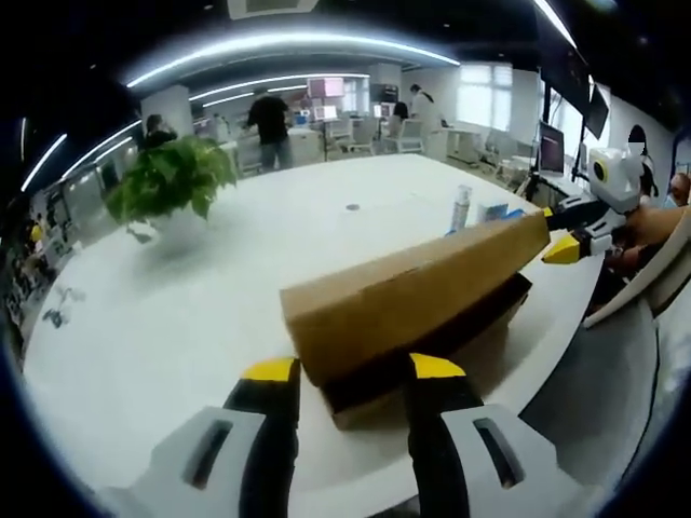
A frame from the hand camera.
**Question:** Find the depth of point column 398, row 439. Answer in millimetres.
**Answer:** 184 millimetres.

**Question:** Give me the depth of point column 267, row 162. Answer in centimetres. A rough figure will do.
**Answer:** 266 centimetres.

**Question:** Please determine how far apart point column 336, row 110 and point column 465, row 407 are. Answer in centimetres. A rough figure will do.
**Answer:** 381 centimetres.

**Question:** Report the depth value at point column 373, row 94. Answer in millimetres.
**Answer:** 3068 millimetres.

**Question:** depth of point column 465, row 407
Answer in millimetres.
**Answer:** 61 millimetres.

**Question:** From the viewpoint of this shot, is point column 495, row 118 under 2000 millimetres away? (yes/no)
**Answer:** No.

